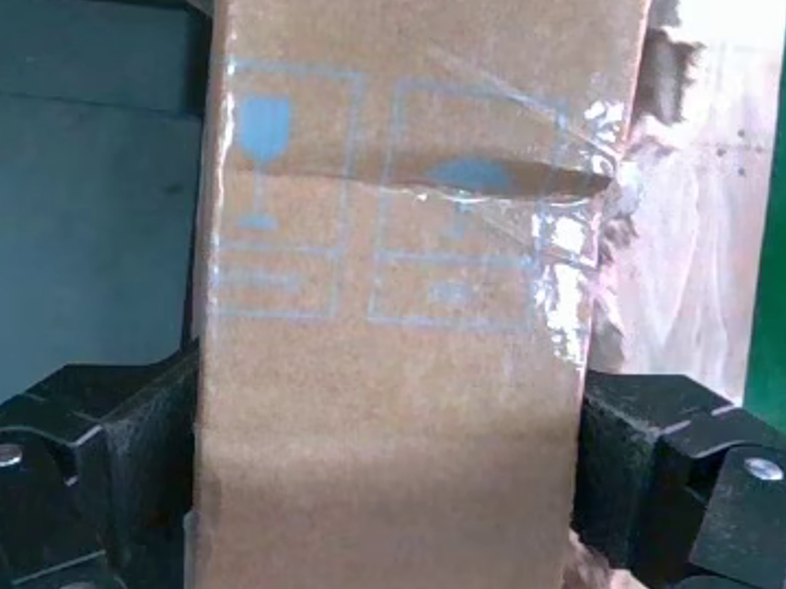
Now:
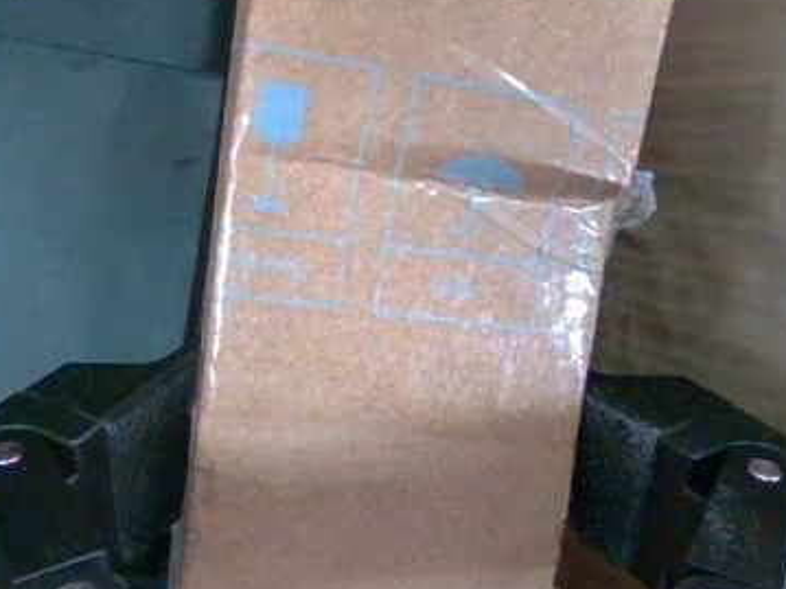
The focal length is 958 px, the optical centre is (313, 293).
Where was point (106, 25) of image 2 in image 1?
[104, 82]
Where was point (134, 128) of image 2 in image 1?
[131, 163]
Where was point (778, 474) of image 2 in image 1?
on the gripper
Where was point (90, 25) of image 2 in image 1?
[92, 83]
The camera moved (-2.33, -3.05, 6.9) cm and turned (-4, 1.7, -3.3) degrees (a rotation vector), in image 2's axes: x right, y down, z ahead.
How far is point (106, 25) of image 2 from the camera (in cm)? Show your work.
In image 1: (104, 82)
Lens distortion: small
With the camera's turn undone = (104, 82) rotated by (4, -1.7, 3.3) degrees = (85, -4)
Disparity in y = -4 - 25 = -29 px
Pixels from centre = -4 - 293 = -297 px
Depth = (focal length * move down - pixels from centre * move ahead) / disparity = (958 * (-3.05) - (-297) * 6.9) / (-29) = (-2921.9 - (-2049.3)) / (-29) = -872.6 / (-29) = 30.1 cm
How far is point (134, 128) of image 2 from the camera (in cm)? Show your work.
In image 1: (131, 163)
Lens distortion: small
With the camera's turn undone = (131, 163) rotated by (4, -1.7, 3.3) degrees = (109, 82)
Disparity in y = 82 - 128 = -46 px
Pixels from centre = 82 - 293 = -211 px
Depth = (focal length * move down - pixels from centre * move ahead) / disparity = (958 * (-3.05) - (-211) * 6.9) / (-46) = (-2921.9 - (-1455.9)) / (-46) = -1466 / (-46) = 31.9 cm
